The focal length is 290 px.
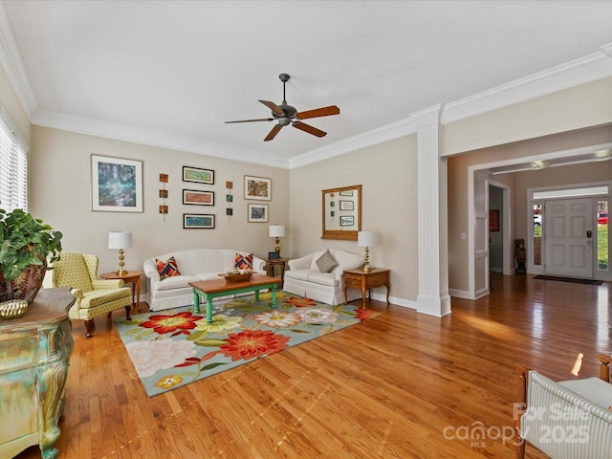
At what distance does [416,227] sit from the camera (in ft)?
15.0

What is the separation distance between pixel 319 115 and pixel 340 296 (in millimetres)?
2963

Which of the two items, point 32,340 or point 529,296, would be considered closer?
point 32,340

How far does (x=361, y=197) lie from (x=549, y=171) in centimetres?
567

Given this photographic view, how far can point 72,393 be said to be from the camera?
2.27 meters

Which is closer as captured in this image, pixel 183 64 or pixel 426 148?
pixel 183 64

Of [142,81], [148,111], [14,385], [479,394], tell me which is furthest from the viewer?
[148,111]

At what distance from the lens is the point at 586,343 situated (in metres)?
3.17

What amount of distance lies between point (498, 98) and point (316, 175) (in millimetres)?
3542

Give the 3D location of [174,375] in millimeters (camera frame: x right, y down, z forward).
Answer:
(-1166, 1294, 2531)

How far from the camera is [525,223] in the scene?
7.86m

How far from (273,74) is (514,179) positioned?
7.86m

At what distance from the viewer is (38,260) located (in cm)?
172

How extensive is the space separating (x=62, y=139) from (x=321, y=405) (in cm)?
516

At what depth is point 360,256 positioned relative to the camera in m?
5.31

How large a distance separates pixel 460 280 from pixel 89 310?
586 centimetres

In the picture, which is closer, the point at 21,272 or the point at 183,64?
the point at 21,272

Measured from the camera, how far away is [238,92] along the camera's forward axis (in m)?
3.51

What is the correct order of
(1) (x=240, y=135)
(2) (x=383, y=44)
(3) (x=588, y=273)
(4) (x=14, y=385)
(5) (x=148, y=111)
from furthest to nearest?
(3) (x=588, y=273), (1) (x=240, y=135), (5) (x=148, y=111), (2) (x=383, y=44), (4) (x=14, y=385)

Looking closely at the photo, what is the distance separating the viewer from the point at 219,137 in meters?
5.33

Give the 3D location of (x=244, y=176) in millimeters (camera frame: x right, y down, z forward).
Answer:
(-1345, -1157, 6223)

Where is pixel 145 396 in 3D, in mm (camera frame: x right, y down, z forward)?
(-1250, 1302, 2227)

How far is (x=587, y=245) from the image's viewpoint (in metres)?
6.91
